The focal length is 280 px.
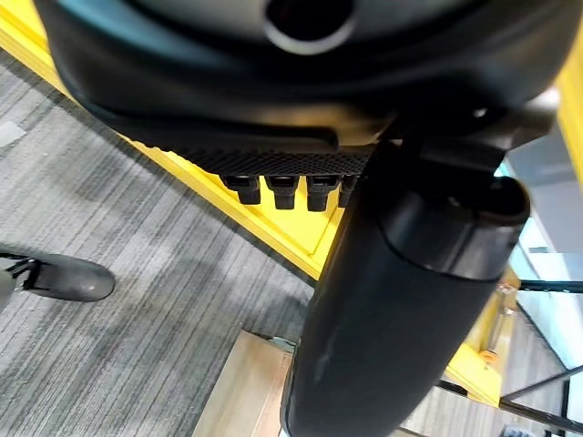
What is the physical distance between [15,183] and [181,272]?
29.0cm

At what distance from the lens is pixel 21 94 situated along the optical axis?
0.426 metres

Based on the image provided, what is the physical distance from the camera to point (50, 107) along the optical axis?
0.448 m

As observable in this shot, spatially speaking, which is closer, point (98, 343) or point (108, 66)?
point (108, 66)

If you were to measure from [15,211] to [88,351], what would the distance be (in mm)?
254

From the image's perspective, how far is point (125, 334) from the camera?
498 mm

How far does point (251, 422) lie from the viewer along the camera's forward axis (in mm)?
440

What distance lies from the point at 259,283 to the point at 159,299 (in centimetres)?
21.1

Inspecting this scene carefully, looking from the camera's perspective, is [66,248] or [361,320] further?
[66,248]

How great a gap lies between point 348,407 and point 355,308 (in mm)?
36

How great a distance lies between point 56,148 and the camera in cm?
45.2

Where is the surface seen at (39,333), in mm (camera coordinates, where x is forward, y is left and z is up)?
(433, 423, -167)

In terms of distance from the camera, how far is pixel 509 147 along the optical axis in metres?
0.055

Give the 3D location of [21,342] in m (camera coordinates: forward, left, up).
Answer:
(0.419, 0.440, -0.177)

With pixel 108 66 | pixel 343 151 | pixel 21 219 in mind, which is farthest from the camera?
pixel 21 219

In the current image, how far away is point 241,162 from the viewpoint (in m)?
0.082

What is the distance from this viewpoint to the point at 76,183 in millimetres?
466

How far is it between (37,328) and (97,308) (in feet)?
0.265

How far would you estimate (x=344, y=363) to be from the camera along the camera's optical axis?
0.069 meters

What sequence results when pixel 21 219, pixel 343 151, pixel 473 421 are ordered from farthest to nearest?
pixel 473 421 > pixel 21 219 > pixel 343 151

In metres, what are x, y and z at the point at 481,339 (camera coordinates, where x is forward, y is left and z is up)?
(0.821, -0.525, -0.328)

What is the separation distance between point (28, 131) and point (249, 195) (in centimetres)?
52.3

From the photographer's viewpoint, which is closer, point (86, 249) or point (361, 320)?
point (361, 320)
